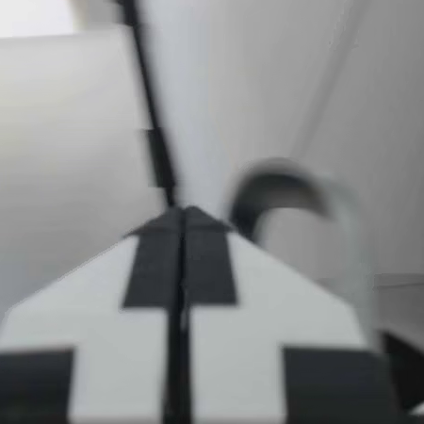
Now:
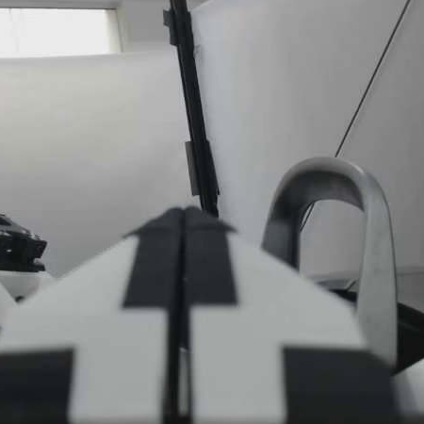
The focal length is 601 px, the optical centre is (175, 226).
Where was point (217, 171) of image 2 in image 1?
[174, 161]
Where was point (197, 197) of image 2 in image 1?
[156, 189]
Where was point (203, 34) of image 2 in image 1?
[155, 12]
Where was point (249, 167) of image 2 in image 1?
[208, 156]
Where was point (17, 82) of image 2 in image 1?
out of view
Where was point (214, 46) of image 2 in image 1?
[166, 25]
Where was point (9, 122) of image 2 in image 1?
out of view
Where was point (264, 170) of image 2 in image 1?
[224, 159]
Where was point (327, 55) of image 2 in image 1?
[288, 32]
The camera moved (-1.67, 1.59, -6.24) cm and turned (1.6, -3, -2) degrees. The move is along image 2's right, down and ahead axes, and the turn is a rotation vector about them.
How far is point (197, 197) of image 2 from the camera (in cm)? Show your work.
In image 1: (156, 189)
Lens distortion: small
With the camera's turn undone = (156, 189) rotated by (-1.6, 3, 2) degrees = (188, 206)
Disparity in x = 188 − 197 = -9 px, too small to triangulate
Depth ≈ 90.6 cm
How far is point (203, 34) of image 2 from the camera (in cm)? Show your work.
In image 1: (155, 12)
Lens distortion: small
With the camera's turn undone = (155, 12) rotated by (-1.6, 3, 2) degrees = (194, 31)
Disparity in x = 194 − 203 = -9 px, too small to triangulate
Depth ≈ 83.1 cm
